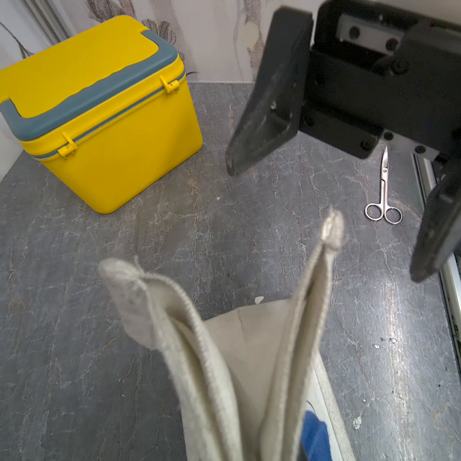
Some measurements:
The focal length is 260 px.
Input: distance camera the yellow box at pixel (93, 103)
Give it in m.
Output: 0.274 metres
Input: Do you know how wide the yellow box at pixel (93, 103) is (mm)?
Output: 188 millimetres
